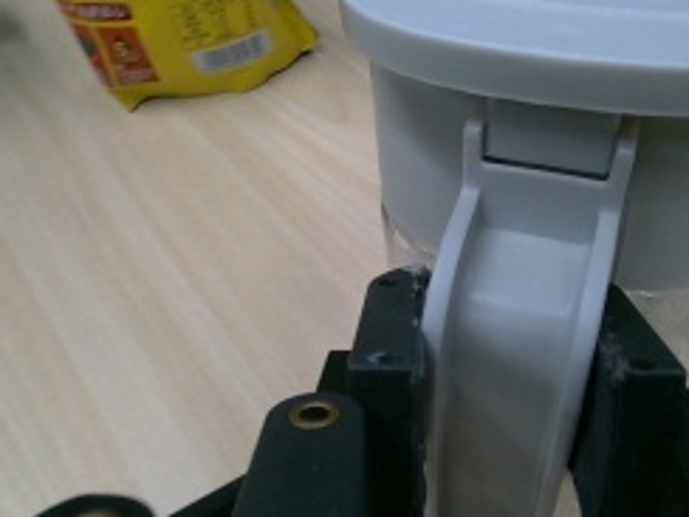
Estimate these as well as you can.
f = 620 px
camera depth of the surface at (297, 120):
10.4 inches
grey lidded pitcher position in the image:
(600, 88)
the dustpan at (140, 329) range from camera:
not found
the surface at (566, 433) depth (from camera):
3.0 inches
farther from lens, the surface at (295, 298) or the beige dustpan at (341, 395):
not in this picture
